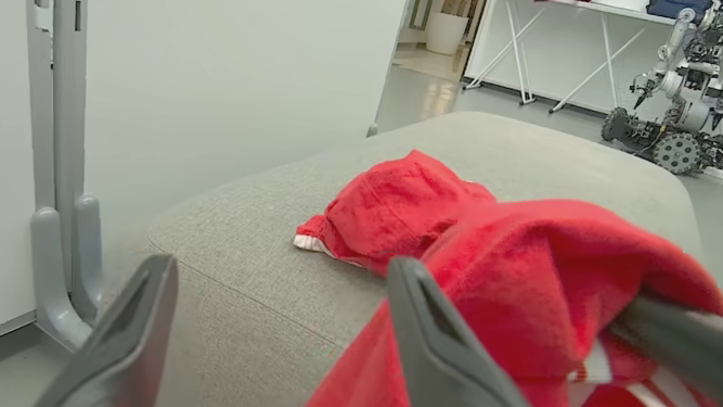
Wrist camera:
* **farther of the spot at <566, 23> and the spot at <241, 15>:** the spot at <566, 23>
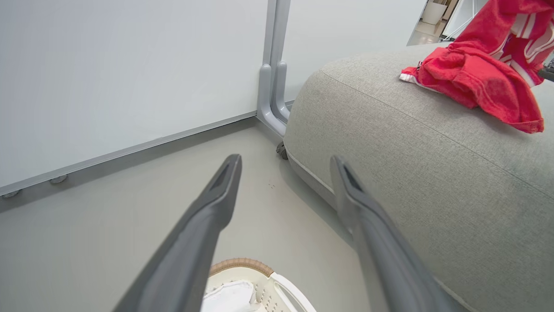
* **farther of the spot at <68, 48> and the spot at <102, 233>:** the spot at <102, 233>
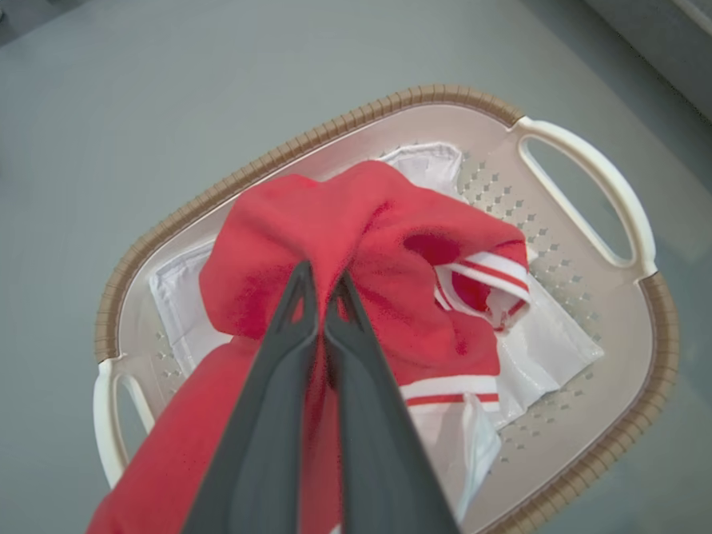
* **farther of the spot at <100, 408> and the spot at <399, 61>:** the spot at <399, 61>
